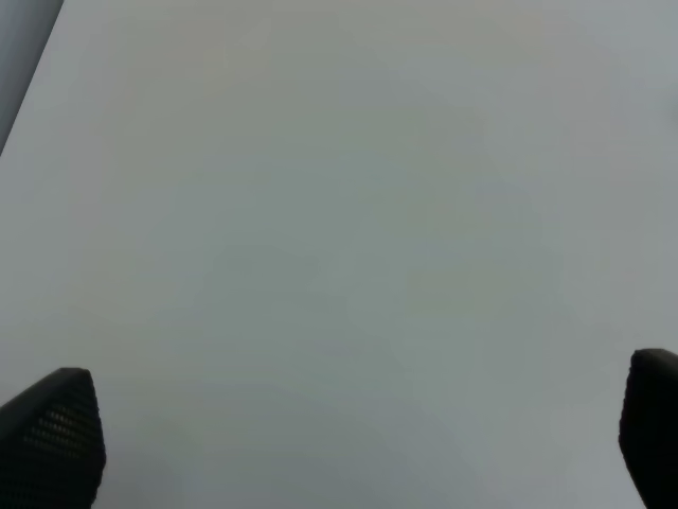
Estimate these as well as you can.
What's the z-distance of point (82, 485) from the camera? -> 0.112 metres
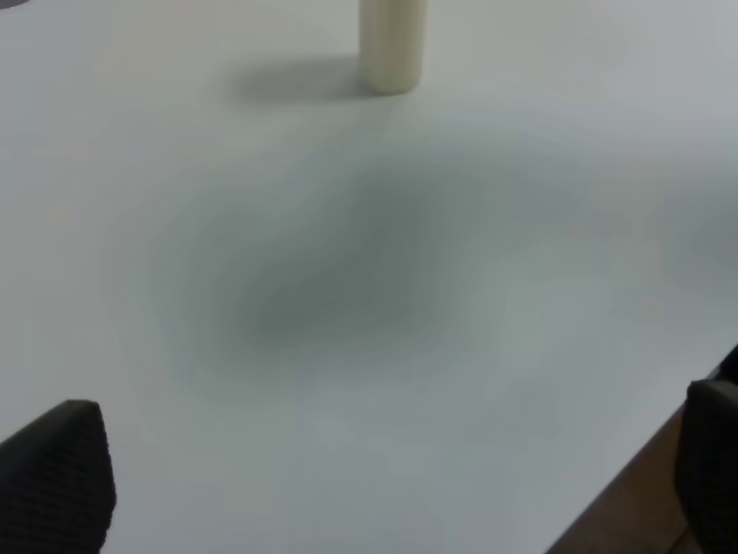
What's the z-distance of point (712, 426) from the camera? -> 0.109 metres
